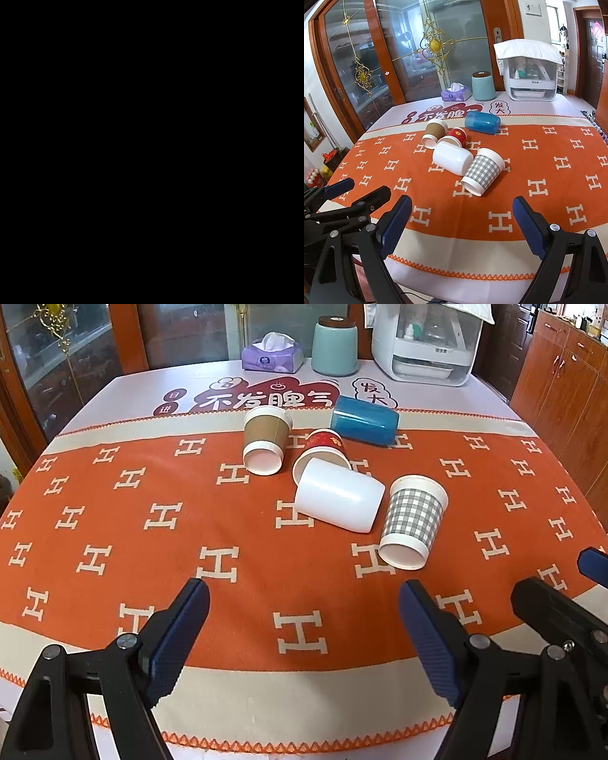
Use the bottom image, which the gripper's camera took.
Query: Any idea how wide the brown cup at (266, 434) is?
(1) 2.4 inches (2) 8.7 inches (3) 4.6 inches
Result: 1
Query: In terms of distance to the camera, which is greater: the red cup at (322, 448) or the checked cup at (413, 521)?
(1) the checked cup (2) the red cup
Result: 2
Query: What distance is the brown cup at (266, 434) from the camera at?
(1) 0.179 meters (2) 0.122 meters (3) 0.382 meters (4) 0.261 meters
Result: 3
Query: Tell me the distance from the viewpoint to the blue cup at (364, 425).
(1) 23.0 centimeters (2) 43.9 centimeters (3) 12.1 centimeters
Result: 2
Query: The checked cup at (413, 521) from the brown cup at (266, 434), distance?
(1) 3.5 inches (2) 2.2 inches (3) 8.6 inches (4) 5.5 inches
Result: 3
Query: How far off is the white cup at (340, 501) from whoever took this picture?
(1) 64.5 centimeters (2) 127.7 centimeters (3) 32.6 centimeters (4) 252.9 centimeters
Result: 3
